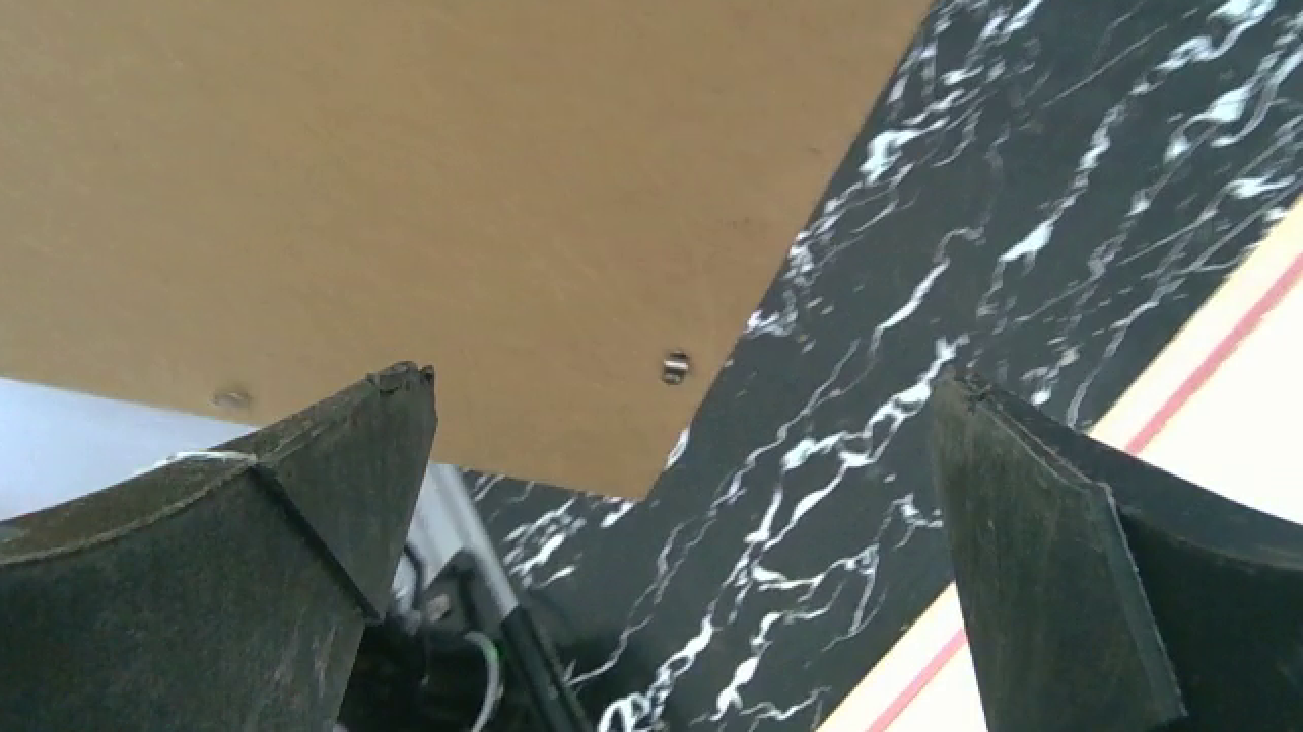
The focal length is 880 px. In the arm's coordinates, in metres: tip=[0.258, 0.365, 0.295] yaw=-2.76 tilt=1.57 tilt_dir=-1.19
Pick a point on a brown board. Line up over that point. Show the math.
Brown board: at (368, 76)
Spot straight below the gripper: (1151, 703)
Error right in the image ≈ -0.064 m
Error up in the image ≈ 0.091 m
Image right, in the arm's axes = (cos(yaw), sin(yaw)) = (cos(-2.76), sin(-2.76)) = (-0.928, -0.372)
Image up, in the arm's axes = (-sin(yaw), cos(yaw)) = (0.372, -0.928)
Move = error right × image right + error up × image up = -0.064 × (-0.928, -0.372) + 0.091 × (0.372, -0.928) = (0.093, -0.061) m
New position = tip + move = (0.258, 0.365) + (0.093, -0.061) = (0.351, 0.304) m
Distance to move = √(0.093² + (-0.061)²) = 0.111 m
Lined up already (within 0.02 m)? 0.111 ≥ 0.02, so no
